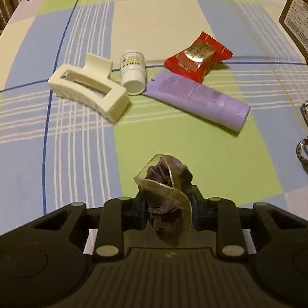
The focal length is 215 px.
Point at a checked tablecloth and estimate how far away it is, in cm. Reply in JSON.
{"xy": [31, 156], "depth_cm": 17.5}
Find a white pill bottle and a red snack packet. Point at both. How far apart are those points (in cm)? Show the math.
White pill bottle: at (132, 72), depth ~ 20.3 cm
Red snack packet: at (197, 58), depth ~ 22.3 cm
Gap in the image plane ~ 7.0 cm
Depth gap = 22.3 - 20.3 = 2.0 cm
Distance = sqrt(gap in the image plane**2 + depth gap**2) = sqrt(7.0**2 + 2.0**2) = 7.3 cm
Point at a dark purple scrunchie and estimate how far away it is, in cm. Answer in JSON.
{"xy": [166, 181], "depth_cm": 12.6}
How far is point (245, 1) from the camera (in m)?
0.345
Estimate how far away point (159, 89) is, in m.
0.213
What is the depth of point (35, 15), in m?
0.274
